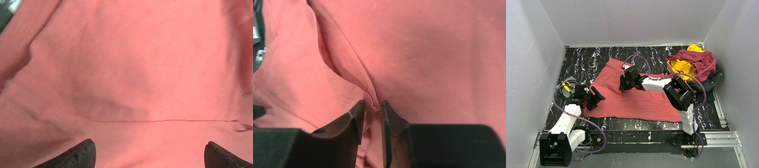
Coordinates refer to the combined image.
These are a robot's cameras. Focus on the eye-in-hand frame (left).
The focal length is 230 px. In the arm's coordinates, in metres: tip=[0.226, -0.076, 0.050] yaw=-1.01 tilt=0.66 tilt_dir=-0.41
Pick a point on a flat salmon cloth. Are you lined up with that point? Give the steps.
Flat salmon cloth: pixel (144, 82)
Going straight down, the gripper lands at: (123, 118)
Gap right in the picture ≈ 0.019 m
Gap up in the picture ≈ 0.026 m
Picture right, in the arm's axes = (cos(yaw), sin(yaw)) = (cos(-1.01), sin(-1.01)) = (0.532, -0.847)
Picture up, in the arm's axes = (-sin(yaw), cos(yaw)) = (0.847, 0.532)
Move = gap right * picture right + gap up * picture up = 0.019 * (0.532, -0.847) + 0.026 * (0.847, 0.532) = (0.032, -0.002) m
New position = tip + move = (0.226, -0.076) + (0.032, -0.002) = (0.258, -0.078) m
Length of the move = sqrt(0.032^2 + (-0.002)^2) = 0.032 m
Lined up (within 0.02 m)? 0.032 >= 0.02, so no
